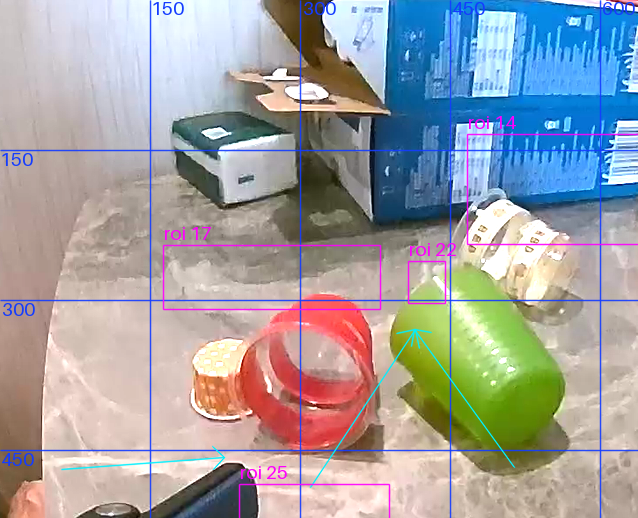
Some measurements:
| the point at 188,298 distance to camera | 19 inches |
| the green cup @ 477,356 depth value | 12 inches |
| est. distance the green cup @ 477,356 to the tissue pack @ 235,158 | 15 inches |
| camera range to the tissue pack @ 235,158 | 24 inches |
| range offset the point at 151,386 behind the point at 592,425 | 2 inches |
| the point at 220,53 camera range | 28 inches |
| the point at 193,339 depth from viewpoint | 17 inches |
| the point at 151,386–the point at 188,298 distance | 4 inches |
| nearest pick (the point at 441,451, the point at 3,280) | the point at 441,451 |
